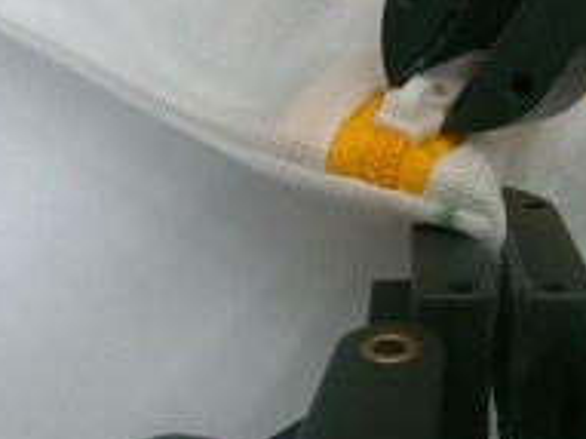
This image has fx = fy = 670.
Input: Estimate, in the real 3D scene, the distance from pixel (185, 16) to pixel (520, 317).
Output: It's about 0.096 m.
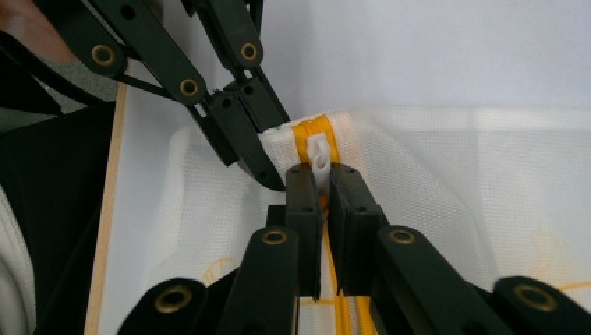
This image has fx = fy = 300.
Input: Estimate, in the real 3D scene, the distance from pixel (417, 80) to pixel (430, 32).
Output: It's about 0.033 m.
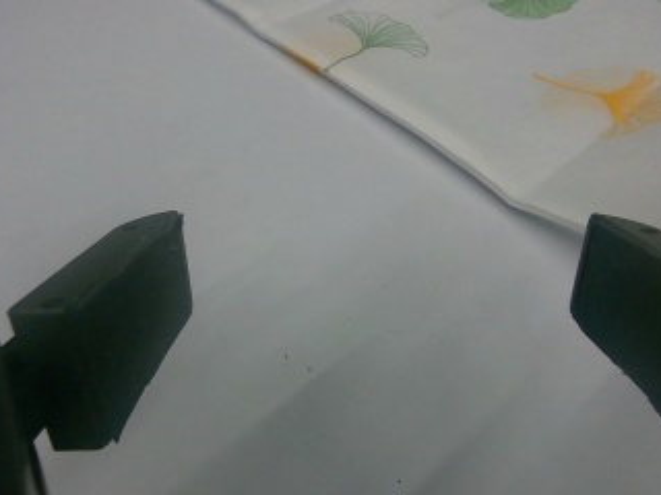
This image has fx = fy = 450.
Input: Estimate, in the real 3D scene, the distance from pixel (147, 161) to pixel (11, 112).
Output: It's about 0.087 m.
